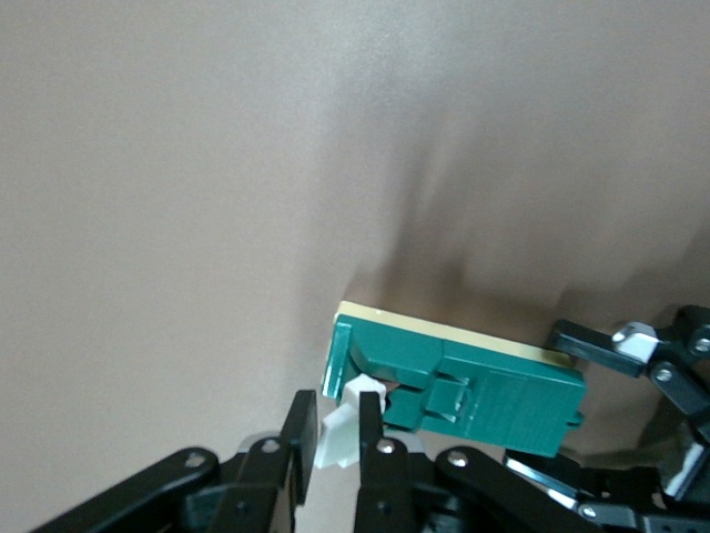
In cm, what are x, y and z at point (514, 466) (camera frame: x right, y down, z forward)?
(7.5, 9.5, 20.5)

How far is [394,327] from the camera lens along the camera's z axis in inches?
7.77

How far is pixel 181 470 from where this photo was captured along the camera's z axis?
0.108 meters

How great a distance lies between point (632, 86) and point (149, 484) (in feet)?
0.717

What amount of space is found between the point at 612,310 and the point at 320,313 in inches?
5.61

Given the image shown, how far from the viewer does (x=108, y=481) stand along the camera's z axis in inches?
11.01

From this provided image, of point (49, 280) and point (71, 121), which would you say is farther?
point (49, 280)

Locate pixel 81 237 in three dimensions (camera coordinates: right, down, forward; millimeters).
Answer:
(-146, -16, 225)

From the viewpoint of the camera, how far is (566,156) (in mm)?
185

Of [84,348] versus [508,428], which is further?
[84,348]

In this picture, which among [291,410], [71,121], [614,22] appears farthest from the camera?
[71,121]

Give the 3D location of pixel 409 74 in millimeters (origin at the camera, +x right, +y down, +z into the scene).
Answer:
(22, -82, 182)

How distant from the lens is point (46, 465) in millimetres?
282

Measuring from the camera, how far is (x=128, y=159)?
0.685ft

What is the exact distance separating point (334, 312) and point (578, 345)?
0.113m

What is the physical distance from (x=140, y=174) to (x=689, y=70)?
24.5 cm

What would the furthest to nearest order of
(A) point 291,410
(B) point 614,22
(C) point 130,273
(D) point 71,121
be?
(C) point 130,273, (D) point 71,121, (B) point 614,22, (A) point 291,410

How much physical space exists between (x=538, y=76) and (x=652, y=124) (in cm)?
5.2

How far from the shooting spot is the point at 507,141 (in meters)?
0.186

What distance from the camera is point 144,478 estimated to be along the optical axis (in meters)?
0.107

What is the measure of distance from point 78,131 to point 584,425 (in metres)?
0.294

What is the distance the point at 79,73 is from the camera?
19.9 centimetres

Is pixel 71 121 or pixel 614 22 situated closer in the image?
pixel 614 22
